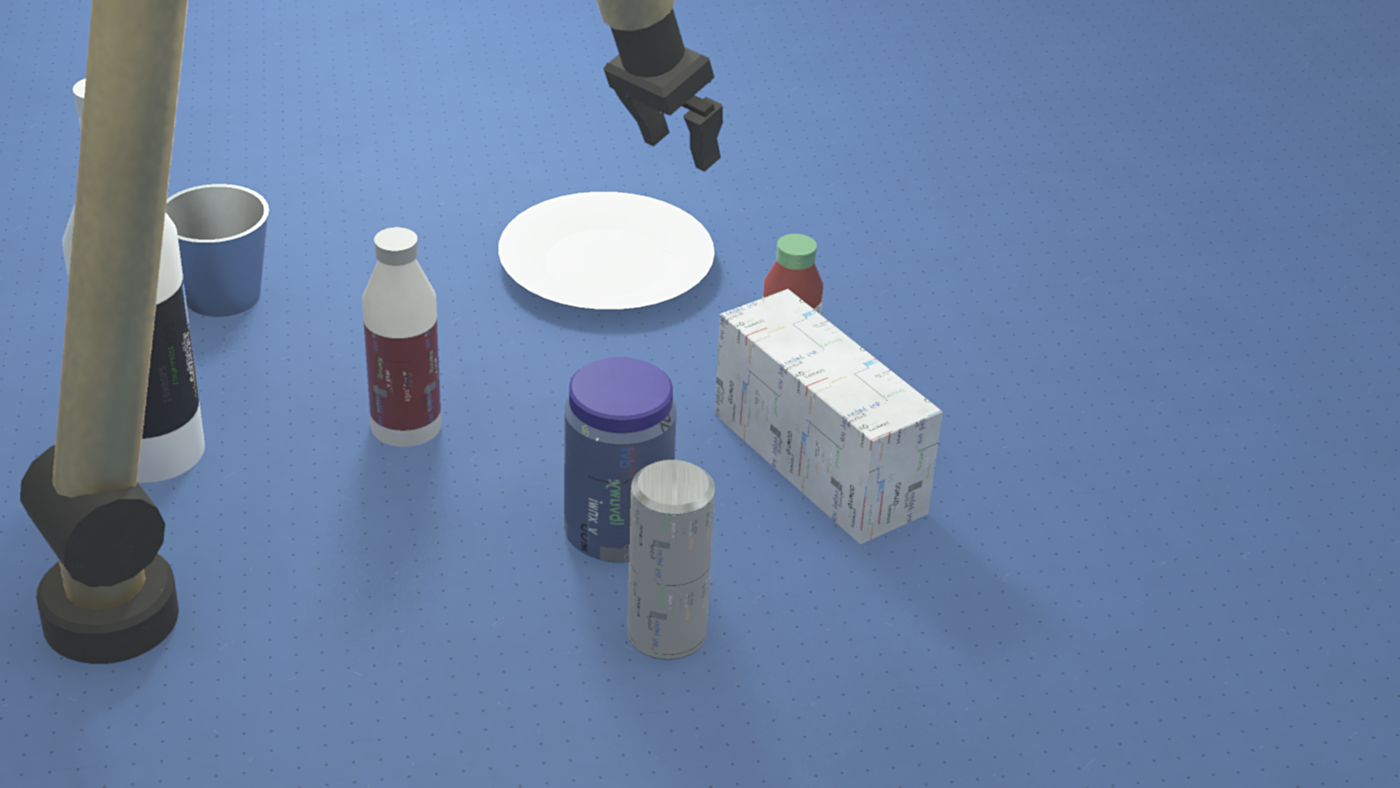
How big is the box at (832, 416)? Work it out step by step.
Real span ≈ 20.7 cm
Opposite edges: (720, 316), (929, 503)
Span in the image = √((929 - 720)² + (503 - 316)²) = 280 px
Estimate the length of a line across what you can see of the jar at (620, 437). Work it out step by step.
Real span ≈ 14.4 cm
Opposite edges: (620, 357), (620, 562)
Span in the image = 562 - 357 = 205 px
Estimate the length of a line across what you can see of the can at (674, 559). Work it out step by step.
Real span ≈ 5.2 cm
Opposite edges: (629, 558), (710, 561)
Span in the image = √((710 - 629)² + (561 - 558)²) = 81 px
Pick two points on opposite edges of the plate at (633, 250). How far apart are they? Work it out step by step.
Real span ≈ 18.0 cm
Opposite edges: (499, 250), (713, 250)
Span in the image = 713 - 499 = 214 px
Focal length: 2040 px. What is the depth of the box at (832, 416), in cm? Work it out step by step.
Depth = focal length × real span / span in the image = 2040 × 20.7 / 280 = 150.8 cm
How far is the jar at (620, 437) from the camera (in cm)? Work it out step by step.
Depth = focal length × real span / span in the image = 2040 × 14.4 / 205 = 143.3 cm
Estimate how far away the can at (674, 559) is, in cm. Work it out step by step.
Depth = focal length × real span / span in the image = 2040 × 5.2 / 81 = 131.0 cm
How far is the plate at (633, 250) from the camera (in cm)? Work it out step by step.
Depth = focal length × real span / span in the image = 2040 × 18.0 / 214 = 171.6 cm
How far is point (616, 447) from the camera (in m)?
1.359
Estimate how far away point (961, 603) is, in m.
1.409
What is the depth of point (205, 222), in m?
1.666
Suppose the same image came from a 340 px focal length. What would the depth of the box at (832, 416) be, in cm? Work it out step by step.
Depth = focal length × real span / span in the image = 340 × 20.7 / 280 = 25.1 cm
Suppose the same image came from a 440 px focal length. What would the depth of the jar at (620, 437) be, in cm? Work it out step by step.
Depth = focal length × real span / span in the image = 440 × 14.4 / 205 = 30.9 cm
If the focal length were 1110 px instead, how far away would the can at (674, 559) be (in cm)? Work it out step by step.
Depth = focal length × real span / span in the image = 1110 × 5.2 / 81 = 71.3 cm
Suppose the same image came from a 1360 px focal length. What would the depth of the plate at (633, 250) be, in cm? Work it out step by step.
Depth = focal length × real span / span in the image = 1360 × 18.0 / 214 = 114.4 cm
